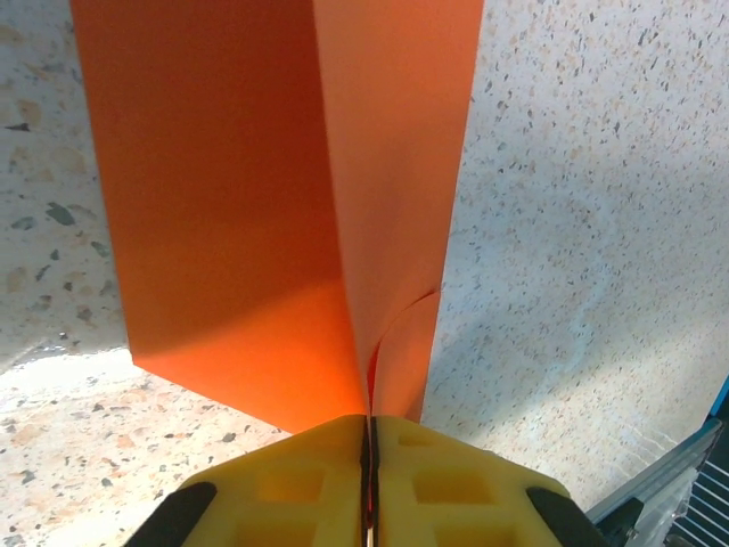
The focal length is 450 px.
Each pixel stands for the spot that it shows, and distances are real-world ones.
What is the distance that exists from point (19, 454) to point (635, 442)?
420 millimetres

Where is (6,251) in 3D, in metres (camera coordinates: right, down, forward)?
(-0.066, -0.004, 0.081)

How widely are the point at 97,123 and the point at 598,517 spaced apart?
0.484m

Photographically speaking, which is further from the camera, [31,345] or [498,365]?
[498,365]

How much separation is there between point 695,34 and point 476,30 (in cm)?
12.9

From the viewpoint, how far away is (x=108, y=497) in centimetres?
11.1

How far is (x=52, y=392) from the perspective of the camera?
9.4 centimetres

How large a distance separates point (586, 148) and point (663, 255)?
12.5 centimetres

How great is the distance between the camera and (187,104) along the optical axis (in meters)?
0.082

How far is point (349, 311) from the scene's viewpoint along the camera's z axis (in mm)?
119

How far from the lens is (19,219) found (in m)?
0.080

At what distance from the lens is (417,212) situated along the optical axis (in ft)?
0.422

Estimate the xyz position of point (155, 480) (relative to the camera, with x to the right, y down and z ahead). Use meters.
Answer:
(-0.056, 0.055, 0.117)

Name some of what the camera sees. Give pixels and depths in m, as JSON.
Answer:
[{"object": "speckled table", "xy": [568, 228], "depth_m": 0.185}]

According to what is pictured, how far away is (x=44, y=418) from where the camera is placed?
0.314ft

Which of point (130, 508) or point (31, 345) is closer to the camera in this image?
point (31, 345)

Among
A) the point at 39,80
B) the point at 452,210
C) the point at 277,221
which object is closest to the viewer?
the point at 39,80

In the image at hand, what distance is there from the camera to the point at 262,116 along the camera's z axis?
0.090m
